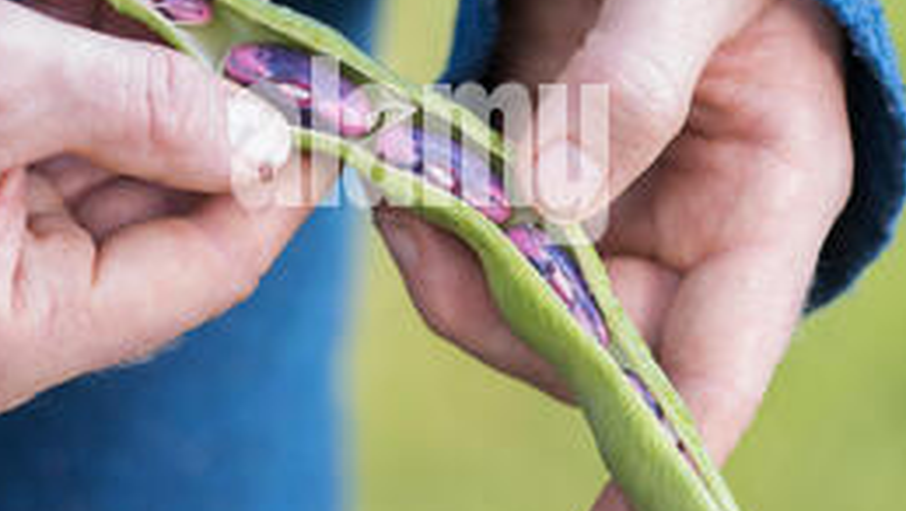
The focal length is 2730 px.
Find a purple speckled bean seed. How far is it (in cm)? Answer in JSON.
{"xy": [302, 85], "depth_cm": 45.6}
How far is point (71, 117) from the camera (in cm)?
43.0
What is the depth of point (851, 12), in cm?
47.0
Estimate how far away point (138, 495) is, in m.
0.635
